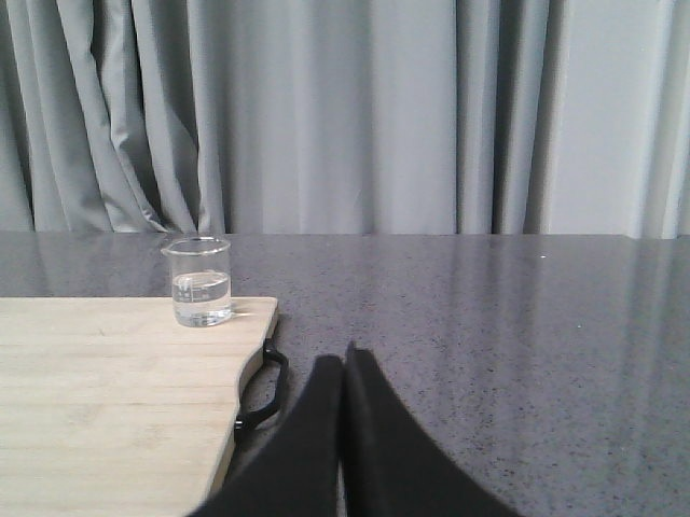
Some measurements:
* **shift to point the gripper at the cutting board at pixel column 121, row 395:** 131 mm left and 120 mm down
